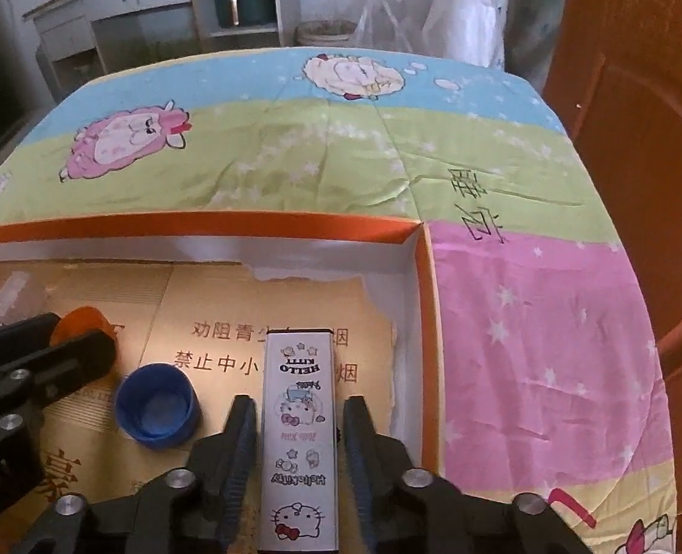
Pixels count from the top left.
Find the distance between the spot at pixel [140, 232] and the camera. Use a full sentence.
The distance between the lens and the spot at pixel [140, 232] is 152 millimeters.

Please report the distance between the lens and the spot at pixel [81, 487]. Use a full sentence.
In camera coordinates, the spot at pixel [81, 487] has a depth of 99 millimeters.

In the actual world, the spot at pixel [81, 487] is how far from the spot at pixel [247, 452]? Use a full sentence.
The estimated distance from the spot at pixel [247, 452] to the spot at pixel [81, 487] is 78 millimeters.

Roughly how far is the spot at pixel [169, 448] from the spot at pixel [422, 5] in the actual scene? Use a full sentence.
The spot at pixel [422, 5] lies at a distance from the spot at pixel [169, 448] of about 1846 millimeters.

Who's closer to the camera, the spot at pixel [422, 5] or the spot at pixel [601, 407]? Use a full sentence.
The spot at pixel [422, 5] and the spot at pixel [601, 407] differ in depth, and the closer of them is the spot at pixel [601, 407].

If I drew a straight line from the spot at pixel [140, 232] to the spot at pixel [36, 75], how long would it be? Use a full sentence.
In the real scene, the spot at pixel [140, 232] and the spot at pixel [36, 75] are separated by 2741 millimeters, point to point.

